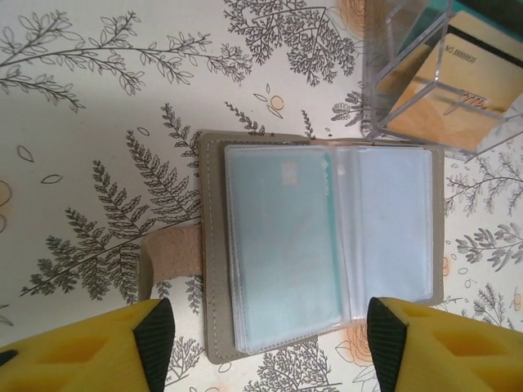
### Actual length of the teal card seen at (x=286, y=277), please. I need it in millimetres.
94 millimeters.

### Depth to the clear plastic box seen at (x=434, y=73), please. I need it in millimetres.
159 millimeters.

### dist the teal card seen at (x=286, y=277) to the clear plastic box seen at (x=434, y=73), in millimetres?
126 millimeters.

